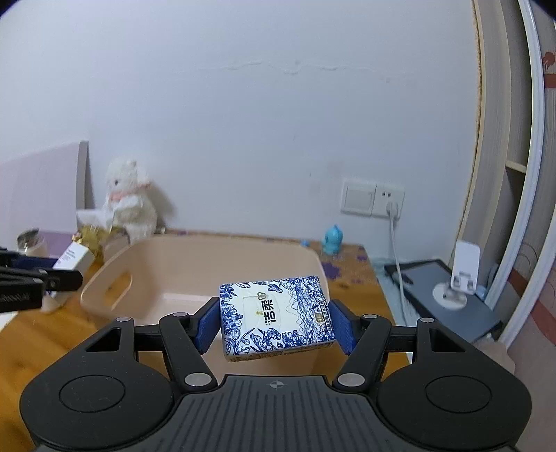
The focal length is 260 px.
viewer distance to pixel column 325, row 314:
0.133 m
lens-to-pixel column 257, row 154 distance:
0.630 m
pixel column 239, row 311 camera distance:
0.130 m
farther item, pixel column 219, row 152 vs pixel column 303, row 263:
pixel column 219, row 152
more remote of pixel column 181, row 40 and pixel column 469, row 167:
pixel column 469, row 167
